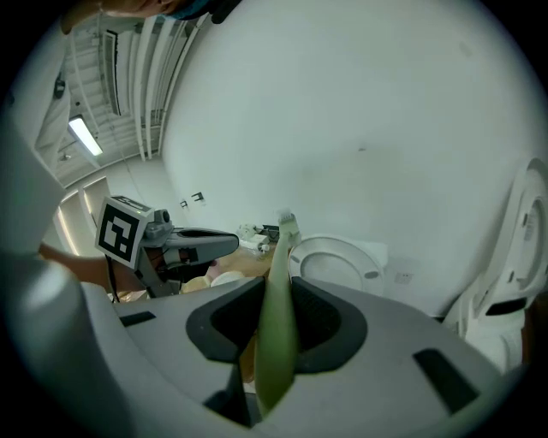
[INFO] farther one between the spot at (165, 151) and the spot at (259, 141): spot at (165, 151)
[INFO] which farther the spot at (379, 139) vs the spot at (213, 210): spot at (213, 210)
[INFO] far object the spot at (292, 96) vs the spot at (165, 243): spot at (292, 96)
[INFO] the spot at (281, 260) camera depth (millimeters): 132
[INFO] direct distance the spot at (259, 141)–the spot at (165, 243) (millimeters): 677
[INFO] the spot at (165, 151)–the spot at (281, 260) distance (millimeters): 3301
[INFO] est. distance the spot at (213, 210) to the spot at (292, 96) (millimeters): 1376
